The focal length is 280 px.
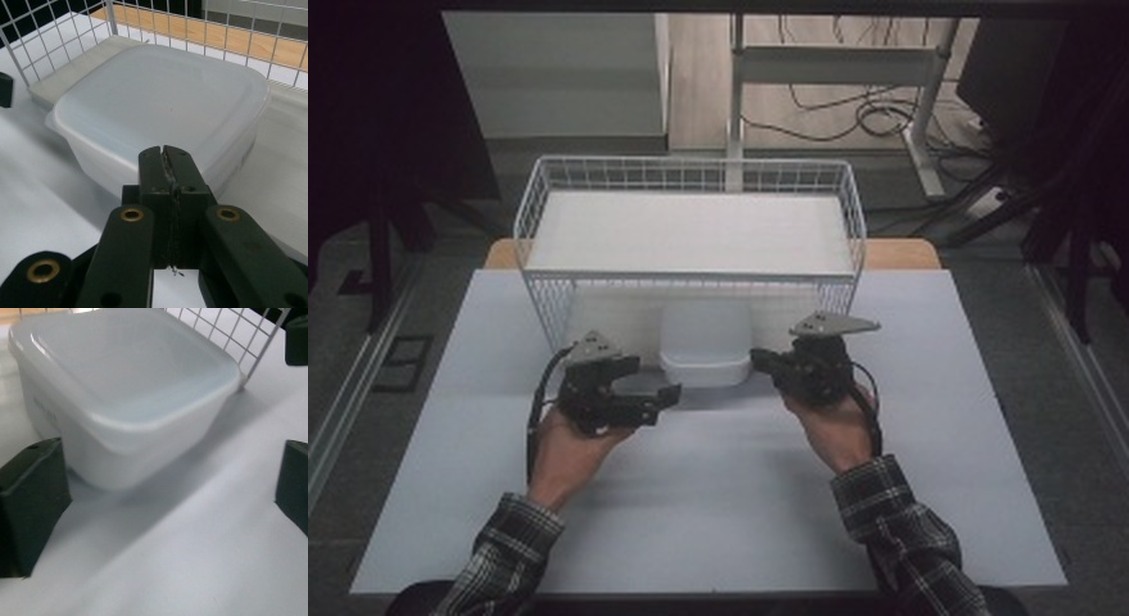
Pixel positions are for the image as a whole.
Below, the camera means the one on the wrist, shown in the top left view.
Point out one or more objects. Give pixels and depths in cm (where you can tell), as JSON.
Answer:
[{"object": "wire basket", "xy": [226, 32]}, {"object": "container", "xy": [162, 96], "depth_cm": 18.7}]

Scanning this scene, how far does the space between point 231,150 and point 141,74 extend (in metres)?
0.087

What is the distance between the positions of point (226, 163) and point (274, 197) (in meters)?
0.056

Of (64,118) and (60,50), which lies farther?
(60,50)

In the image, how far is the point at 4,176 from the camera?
0.261m

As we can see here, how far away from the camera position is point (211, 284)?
0.230ft

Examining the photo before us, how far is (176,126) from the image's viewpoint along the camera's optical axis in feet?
0.552

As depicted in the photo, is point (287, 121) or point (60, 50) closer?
point (287, 121)

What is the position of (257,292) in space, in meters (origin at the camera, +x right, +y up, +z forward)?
(0.018, -0.024, 0.048)

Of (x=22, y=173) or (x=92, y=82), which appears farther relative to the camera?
(x=22, y=173)

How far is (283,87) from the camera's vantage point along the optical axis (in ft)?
0.915

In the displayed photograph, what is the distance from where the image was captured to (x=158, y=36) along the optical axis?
42.1 cm

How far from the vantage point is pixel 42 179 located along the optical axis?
0.835 ft

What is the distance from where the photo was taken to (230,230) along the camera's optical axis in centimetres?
6.6

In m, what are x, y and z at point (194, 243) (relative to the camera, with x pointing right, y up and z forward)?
(0.011, -0.025, 0.078)

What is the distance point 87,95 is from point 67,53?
0.250m

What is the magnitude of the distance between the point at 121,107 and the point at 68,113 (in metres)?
0.036

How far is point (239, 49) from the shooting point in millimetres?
395
